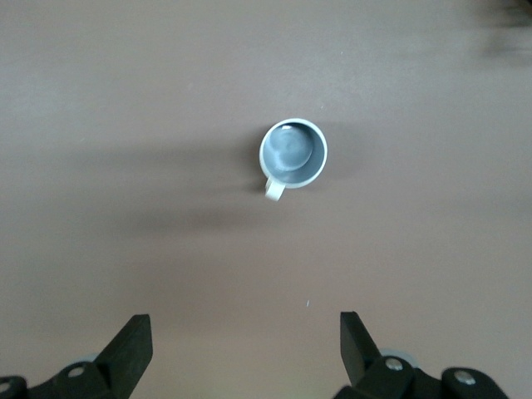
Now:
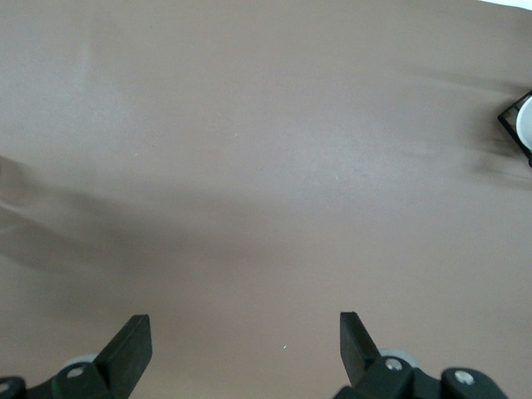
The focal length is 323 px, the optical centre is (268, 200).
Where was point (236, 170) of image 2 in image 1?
[203, 128]
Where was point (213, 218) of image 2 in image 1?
[193, 189]
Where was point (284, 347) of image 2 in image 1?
[307, 303]
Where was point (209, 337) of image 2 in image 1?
[226, 313]
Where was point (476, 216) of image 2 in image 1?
[492, 111]
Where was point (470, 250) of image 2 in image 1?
[490, 152]
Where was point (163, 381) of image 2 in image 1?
[193, 365]
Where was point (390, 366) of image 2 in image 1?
on the gripper
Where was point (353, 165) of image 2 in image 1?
[338, 85]
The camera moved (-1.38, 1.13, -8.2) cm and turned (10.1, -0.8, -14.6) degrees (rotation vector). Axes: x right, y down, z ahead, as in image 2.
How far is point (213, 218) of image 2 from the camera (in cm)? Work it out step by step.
Same point in image 1: (193, 189)
Lens distortion: small
Corrected for the turn = (193, 189) rotated by (-10.1, 0.8, 14.6) degrees = (195, 227)
Disparity in x = 195 - 213 = -18 px
Pixels from centre = 195 - 268 = -73 px
Depth = (focal length * move right - pixels from centre * move ahead) / disparity = (323 * (-1.38) - (-73) * (-8.2)) / (-18) = (-445.74 - 598.6) / (-18) = -1044.34 / (-18) = 58.0 cm
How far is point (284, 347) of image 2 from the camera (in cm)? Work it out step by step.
Same point in image 1: (307, 303)
Lens distortion: small
Corrected for the turn = (307, 303) rotated by (-10.1, 0.8, 14.6) degrees = (278, 378)
Disparity in y = 378 - 347 = 31 px
Pixels from centre = 378 - 200 = 178 px
Depth = (focal length * move down - pixels from centre * move ahead) / disparity = (323 * 1.13 - 178 * (-8.2)) / 31 = (364.99 - (-1459.6)) / 31 = 1824.59 / 31 = 58.9 cm
